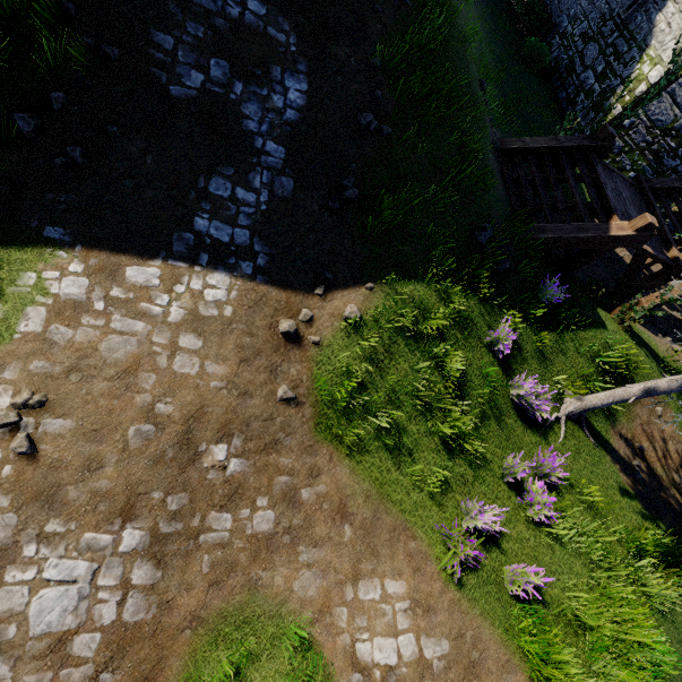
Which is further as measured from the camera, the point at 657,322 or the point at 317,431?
the point at 657,322

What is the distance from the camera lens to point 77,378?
4.31 meters

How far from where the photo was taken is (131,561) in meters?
4.04

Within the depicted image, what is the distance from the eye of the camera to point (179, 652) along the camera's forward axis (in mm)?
4096

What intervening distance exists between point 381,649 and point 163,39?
9.07 m

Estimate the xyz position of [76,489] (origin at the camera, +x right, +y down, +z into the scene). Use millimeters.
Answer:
(-2958, 1654, 4008)

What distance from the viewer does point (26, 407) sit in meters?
4.03

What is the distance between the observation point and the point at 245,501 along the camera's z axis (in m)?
4.81

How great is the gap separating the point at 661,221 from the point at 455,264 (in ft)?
27.3

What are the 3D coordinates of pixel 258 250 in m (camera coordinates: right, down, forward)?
(-1.33, -1.46, 5.81)

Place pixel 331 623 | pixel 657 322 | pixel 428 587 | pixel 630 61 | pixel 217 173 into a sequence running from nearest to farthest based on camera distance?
1. pixel 331 623
2. pixel 428 587
3. pixel 217 173
4. pixel 657 322
5. pixel 630 61

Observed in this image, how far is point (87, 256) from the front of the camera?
4.76 meters

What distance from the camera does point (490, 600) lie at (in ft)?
17.5

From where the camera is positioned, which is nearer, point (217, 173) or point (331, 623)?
point (331, 623)

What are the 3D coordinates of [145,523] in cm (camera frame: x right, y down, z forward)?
(-229, 213, 420)

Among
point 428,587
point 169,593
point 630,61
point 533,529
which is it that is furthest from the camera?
point 630,61

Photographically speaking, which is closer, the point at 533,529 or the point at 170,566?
the point at 170,566

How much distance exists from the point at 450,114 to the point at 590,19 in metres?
19.1

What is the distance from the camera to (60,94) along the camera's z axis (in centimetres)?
484

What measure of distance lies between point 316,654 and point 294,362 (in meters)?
3.71

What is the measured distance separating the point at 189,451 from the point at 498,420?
217 inches

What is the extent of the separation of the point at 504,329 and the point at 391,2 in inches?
270

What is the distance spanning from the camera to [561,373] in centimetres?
824
